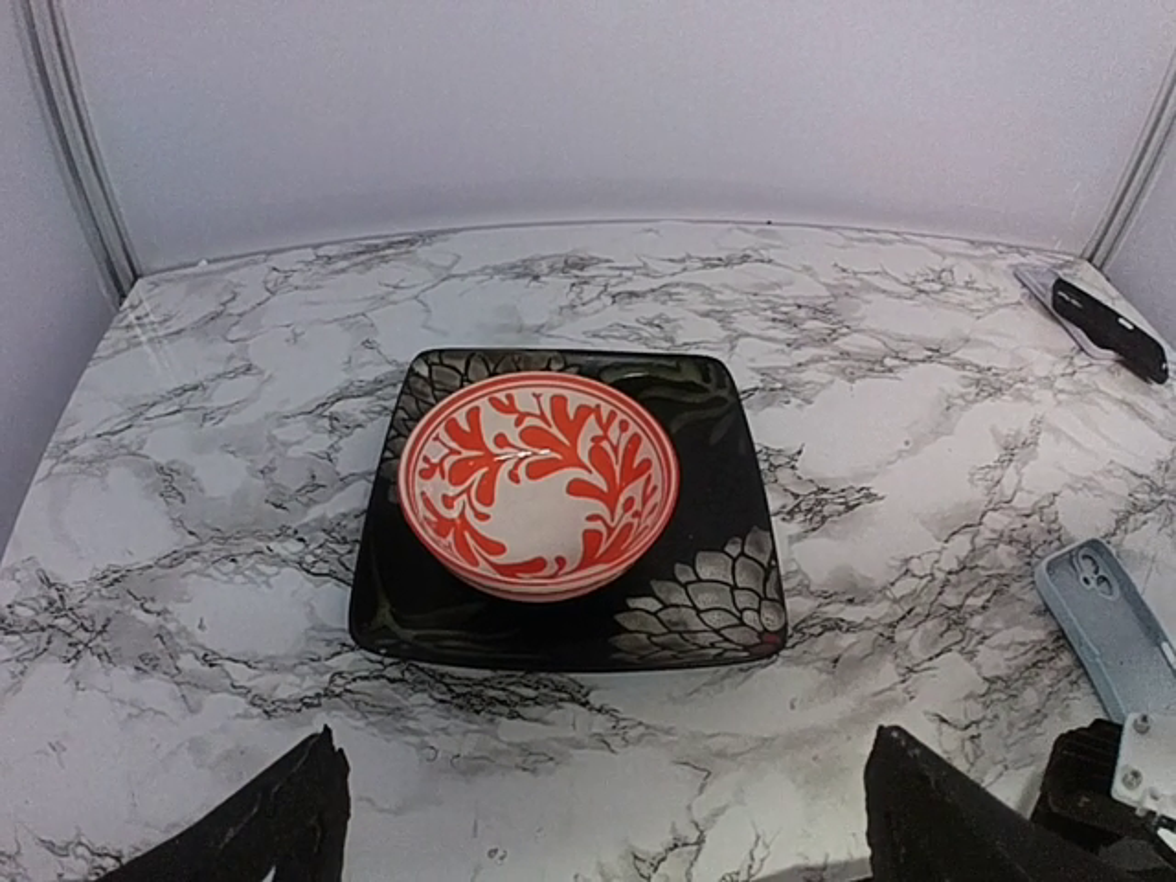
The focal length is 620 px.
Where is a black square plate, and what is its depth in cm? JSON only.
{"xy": [701, 601], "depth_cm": 27.7}
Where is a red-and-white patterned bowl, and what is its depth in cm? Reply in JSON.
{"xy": [537, 482], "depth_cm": 29.9}
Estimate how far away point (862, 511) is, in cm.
33.2
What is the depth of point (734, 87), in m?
0.475
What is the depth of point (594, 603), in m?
0.275
